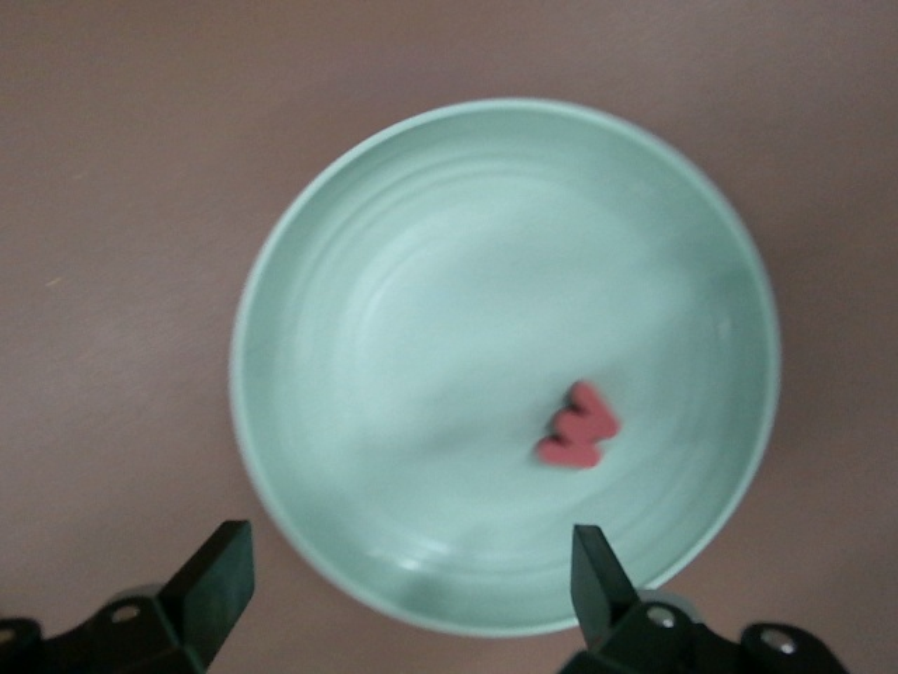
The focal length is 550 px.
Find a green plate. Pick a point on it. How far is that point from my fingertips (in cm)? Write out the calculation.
Where the fingertips would meet: at (416, 537), depth ~ 16.4 cm
Green plate: at (421, 325), depth ~ 21.4 cm
Forward = object depth - fingertip depth = 21.4 - 16.4 = 5.0 cm
Right of the fingertips ~ -0.1 cm
Down from the fingertips ~ -6.5 cm
Total distance = sqrt(forward**2 + right**2 + down**2) = sqrt(5.0**2 + (-0.1)**2 + (-6.5)**2) = 8.2 cm
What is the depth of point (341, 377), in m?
0.21
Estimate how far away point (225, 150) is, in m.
0.21
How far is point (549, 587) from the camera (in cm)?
22.3
